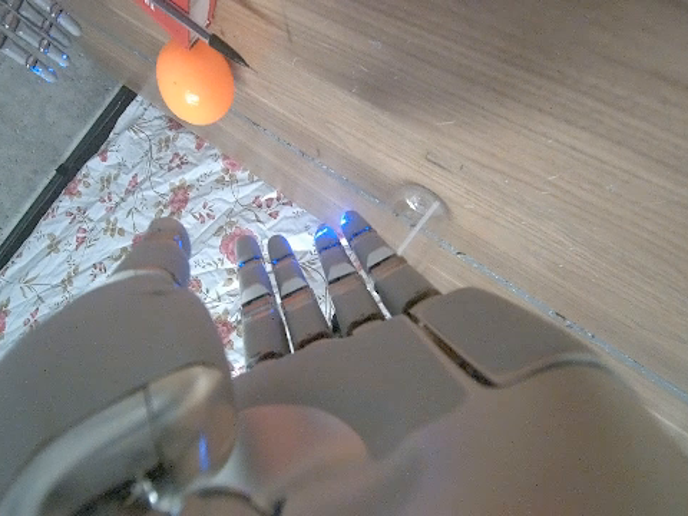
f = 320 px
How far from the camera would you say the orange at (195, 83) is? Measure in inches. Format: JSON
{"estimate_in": 11.5}
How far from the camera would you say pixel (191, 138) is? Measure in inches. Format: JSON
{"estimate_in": 29.5}
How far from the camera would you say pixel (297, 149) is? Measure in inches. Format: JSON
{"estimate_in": 16.4}
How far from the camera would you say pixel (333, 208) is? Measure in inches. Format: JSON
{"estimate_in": 21.3}
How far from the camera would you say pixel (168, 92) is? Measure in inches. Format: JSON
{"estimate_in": 11.8}
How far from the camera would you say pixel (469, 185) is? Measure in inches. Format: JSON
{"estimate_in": 10.3}
